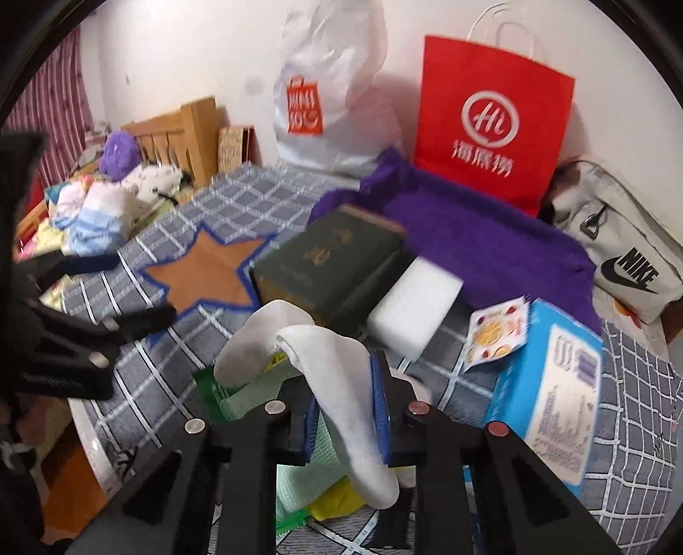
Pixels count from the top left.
**Question:** Between the surface at x=418, y=433 and the surface at x=554, y=345, what's the distance, in centimeters? Return JSON.
**Answer:** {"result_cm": 15.7}

**Question:** Camera distance of the surface at x=318, y=281, in centimeters? Return JSON.
**Answer:** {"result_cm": 18.1}

**Question:** Judging from the image, how far is the surface at x=318, y=281 from the surface at x=470, y=409, in centimeters? Return JSON.
**Answer:** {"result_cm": 15.6}

